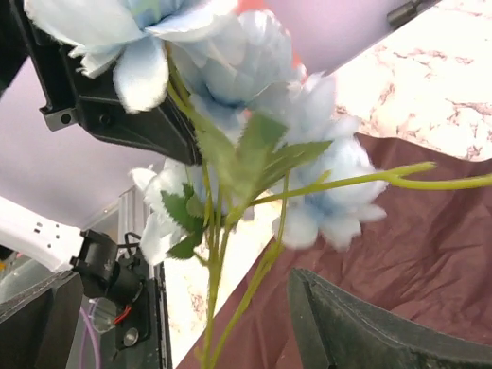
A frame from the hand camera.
Query: If the end effector travels 100 millimeters straight along where it's pointed, does it stop short of the maroon sheet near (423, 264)?
[A] No [B] Yes
Result: B
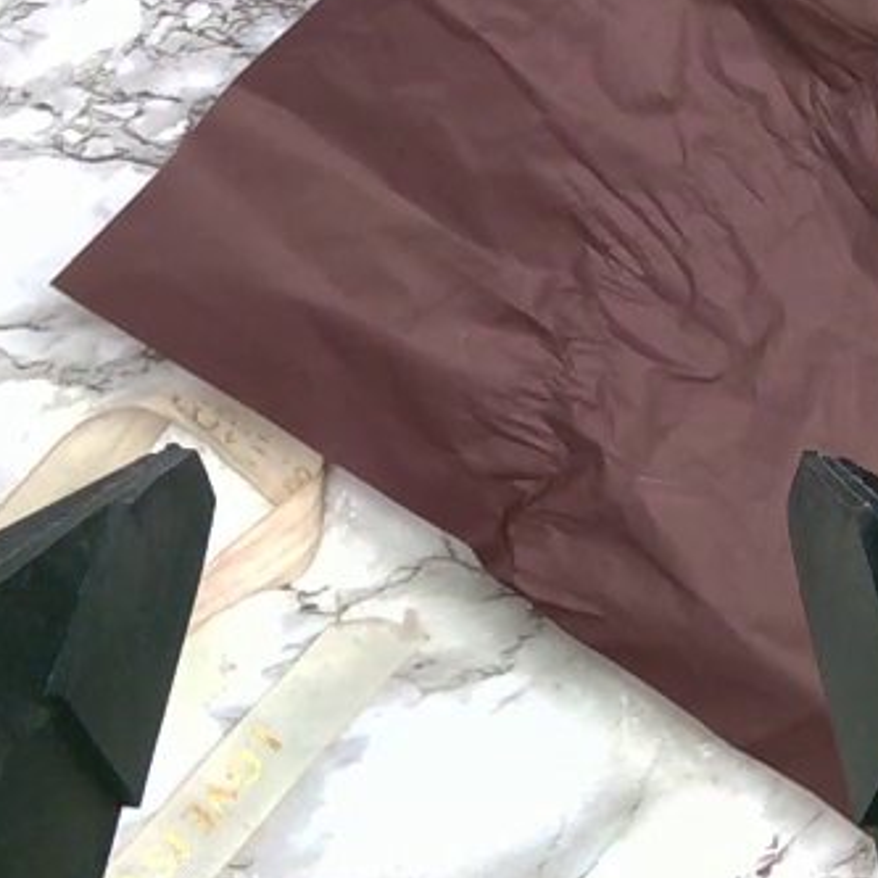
Query: If the end effector travels 100 millimeters straight along where it's pointed, does it stop short of the maroon sheet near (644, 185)?
[A] No [B] Yes
Result: B
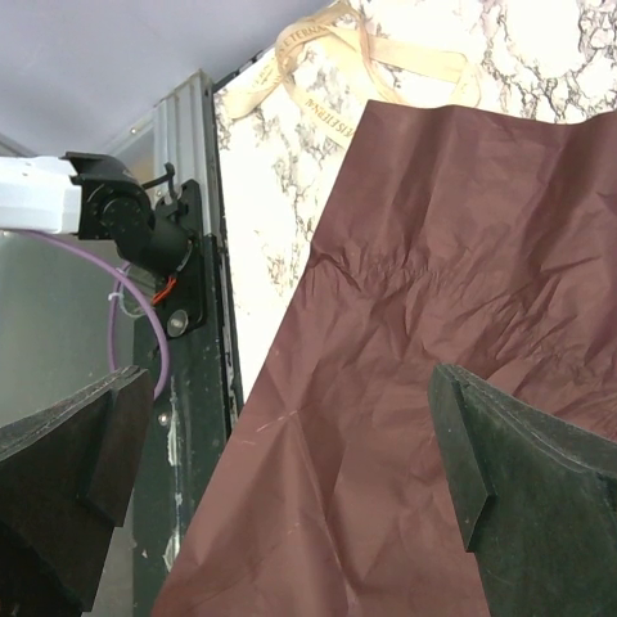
Query: If the end effector travels 80 millimeters straight along where it's pointed, does it stop short of the maroon sheet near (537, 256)?
[A] No [B] Yes
Result: B
